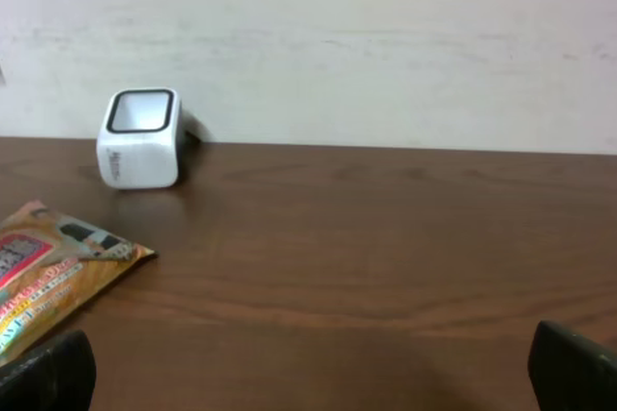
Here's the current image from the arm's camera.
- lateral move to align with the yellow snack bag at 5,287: left: 8.6 inches
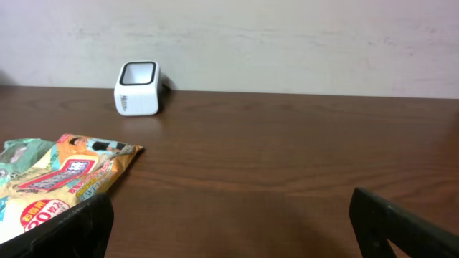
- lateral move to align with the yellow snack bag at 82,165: left: 8.1 inches
